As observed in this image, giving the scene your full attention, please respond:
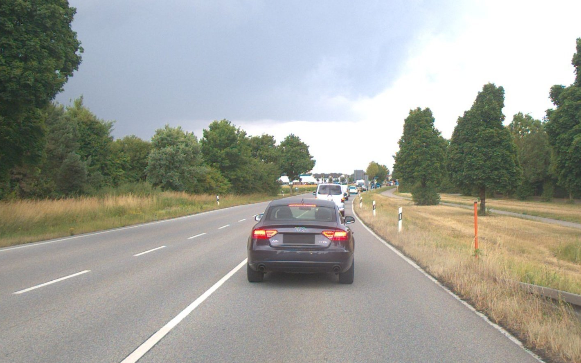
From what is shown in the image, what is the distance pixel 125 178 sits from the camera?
57.4 meters

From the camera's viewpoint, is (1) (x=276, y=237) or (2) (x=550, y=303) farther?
(1) (x=276, y=237)

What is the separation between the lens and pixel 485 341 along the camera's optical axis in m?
6.80

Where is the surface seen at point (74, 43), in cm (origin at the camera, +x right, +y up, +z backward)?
(-777, 472, -2447)

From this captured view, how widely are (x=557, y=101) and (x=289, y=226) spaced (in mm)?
28861

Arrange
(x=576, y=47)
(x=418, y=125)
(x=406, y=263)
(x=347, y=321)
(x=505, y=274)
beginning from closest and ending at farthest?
(x=347, y=321)
(x=505, y=274)
(x=406, y=263)
(x=576, y=47)
(x=418, y=125)

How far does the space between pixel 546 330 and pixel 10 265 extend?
11.2 m

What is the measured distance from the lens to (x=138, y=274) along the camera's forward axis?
494 inches

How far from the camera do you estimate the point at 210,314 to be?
845 centimetres

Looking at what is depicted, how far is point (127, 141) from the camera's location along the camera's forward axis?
67.2 metres

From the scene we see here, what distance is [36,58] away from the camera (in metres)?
21.4

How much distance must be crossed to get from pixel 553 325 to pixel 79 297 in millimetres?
6501

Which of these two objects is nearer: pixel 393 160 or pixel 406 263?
pixel 406 263

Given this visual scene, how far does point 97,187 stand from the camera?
177ft

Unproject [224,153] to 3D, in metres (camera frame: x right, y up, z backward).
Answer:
(-7.90, 3.19, -79.98)

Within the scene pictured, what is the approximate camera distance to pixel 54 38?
77.3 feet

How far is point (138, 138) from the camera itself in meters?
71.0

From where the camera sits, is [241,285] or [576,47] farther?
[576,47]

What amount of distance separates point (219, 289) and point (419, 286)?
3.31 metres

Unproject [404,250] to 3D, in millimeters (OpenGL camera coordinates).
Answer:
(3090, -1791, -17765)

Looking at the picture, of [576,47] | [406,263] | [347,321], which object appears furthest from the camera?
[576,47]

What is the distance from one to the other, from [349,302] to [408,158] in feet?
211

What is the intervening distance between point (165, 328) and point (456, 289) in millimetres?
5015
